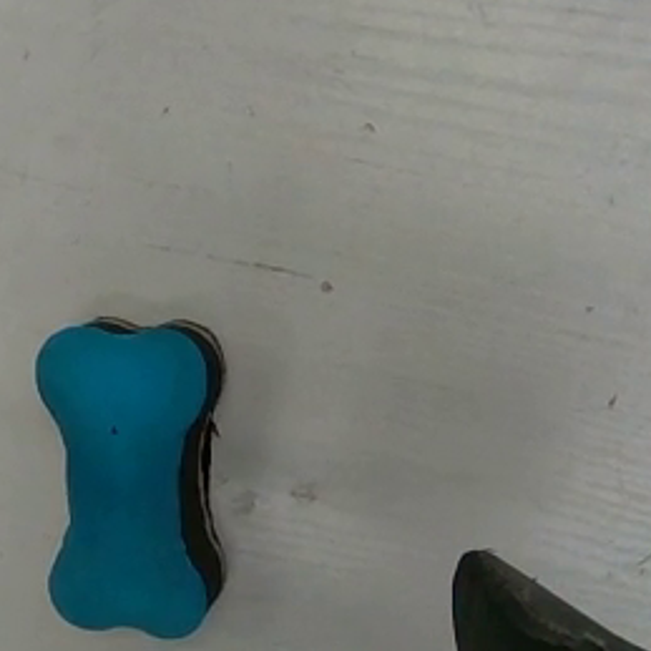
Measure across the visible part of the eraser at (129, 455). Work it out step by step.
Real span ≈ 7.0 cm
Endpoints: (127, 626), (131, 322)
Apparent span = √((131 − 127)² + (626 − 322)²) = 304 px
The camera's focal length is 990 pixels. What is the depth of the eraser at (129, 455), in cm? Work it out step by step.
Depth = focal length × real span / apparent span = 990 × 7.0 / 304 = 22.8 cm
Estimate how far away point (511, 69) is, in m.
0.201
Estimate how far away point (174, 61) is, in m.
0.214
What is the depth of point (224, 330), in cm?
22.8
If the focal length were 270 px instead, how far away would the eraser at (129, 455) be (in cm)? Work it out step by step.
Depth = focal length × real span / apparent span = 270 × 7.0 / 304 = 6.2 cm
